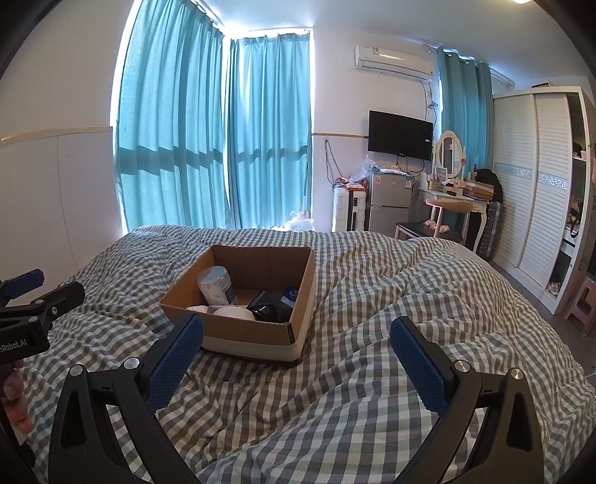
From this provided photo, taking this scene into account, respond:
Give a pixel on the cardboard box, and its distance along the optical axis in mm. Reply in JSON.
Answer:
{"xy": [253, 331], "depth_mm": 286}

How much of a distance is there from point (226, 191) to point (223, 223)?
0.384 metres

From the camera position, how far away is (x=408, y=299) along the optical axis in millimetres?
368

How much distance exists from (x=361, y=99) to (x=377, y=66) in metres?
0.450

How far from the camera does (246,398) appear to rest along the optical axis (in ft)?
0.866

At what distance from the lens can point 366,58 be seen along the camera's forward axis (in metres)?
1.640

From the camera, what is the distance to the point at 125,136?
0.865 m

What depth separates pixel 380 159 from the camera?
214.5cm

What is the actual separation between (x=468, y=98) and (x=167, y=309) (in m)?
3.220

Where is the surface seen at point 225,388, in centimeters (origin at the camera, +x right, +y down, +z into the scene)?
(-10.5, 20.3, 27.9)

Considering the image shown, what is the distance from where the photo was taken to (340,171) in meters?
2.270

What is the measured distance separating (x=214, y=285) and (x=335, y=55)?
8.523ft

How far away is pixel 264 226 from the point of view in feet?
8.705

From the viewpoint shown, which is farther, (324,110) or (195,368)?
(324,110)

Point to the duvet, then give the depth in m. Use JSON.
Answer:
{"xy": [372, 298], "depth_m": 0.417}

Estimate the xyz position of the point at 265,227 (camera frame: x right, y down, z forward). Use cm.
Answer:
(-37.4, -26.0, 266.0)

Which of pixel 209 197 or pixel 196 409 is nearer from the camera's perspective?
pixel 196 409

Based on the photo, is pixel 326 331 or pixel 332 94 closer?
pixel 326 331

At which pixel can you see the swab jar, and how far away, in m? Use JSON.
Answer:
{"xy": [216, 285], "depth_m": 0.396}

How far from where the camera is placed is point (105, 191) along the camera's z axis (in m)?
0.736
